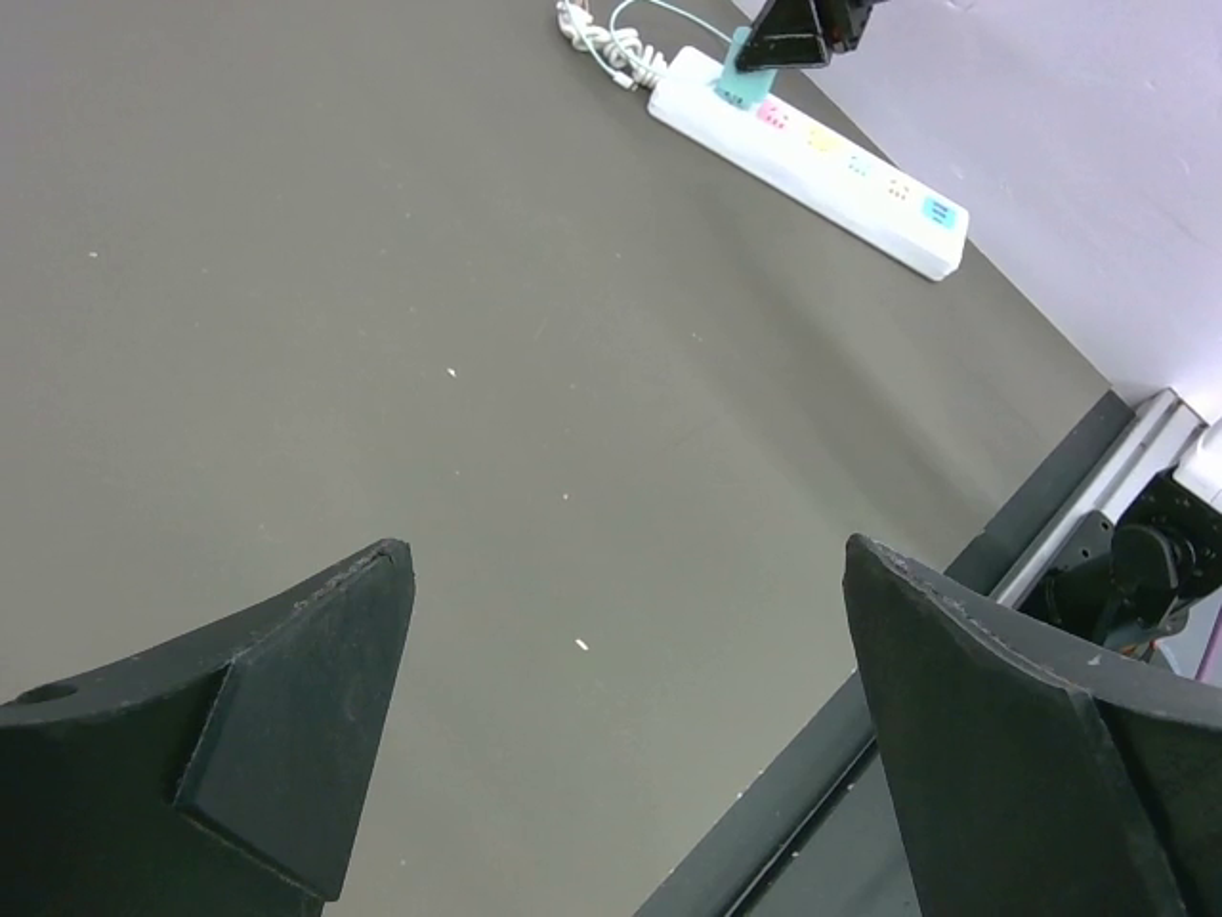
At its longest, the strip measures roughly 29.8 cm.
